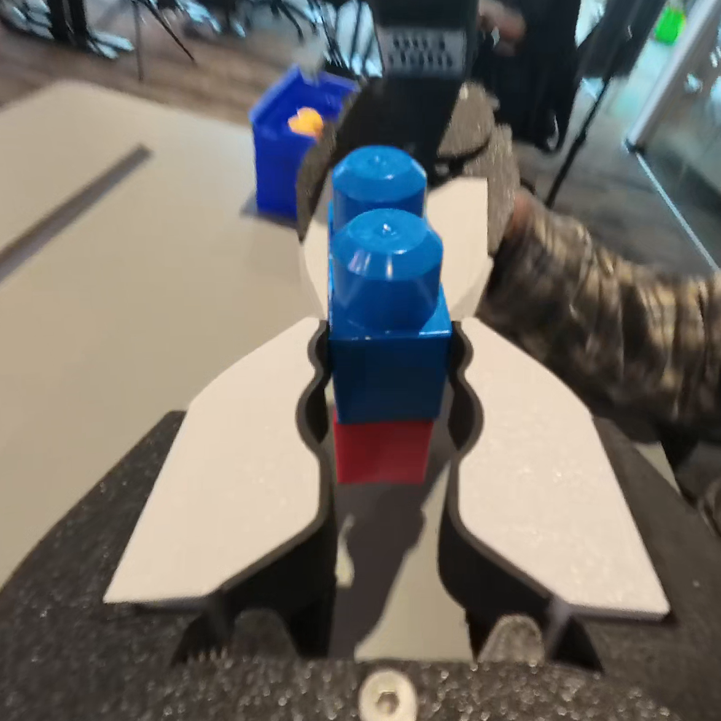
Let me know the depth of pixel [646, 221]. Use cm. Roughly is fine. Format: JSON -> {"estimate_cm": 279}
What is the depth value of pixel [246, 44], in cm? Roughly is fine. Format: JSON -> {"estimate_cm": 357}
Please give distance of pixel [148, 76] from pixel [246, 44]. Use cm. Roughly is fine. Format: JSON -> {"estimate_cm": 112}
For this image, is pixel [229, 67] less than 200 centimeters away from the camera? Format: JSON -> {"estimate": false}
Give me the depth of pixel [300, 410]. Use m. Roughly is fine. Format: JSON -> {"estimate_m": 0.09}
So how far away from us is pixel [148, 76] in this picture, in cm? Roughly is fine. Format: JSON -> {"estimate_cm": 277}
